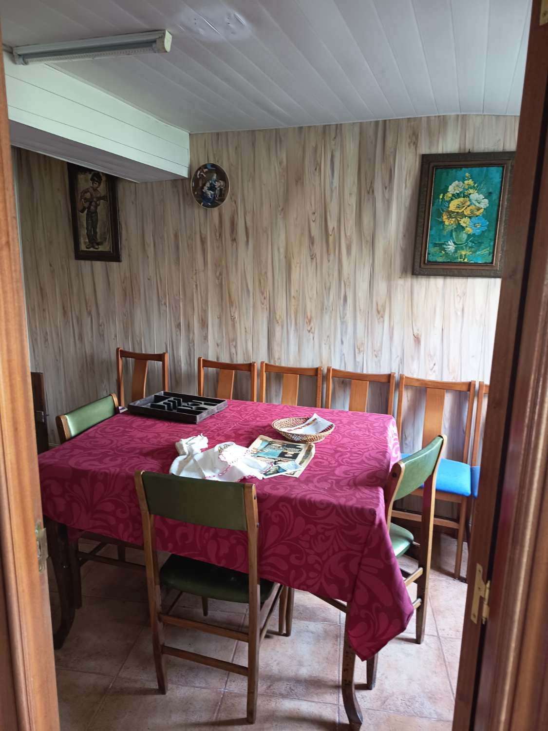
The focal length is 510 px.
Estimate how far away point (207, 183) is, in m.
2.88
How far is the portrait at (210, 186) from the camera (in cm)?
289.2
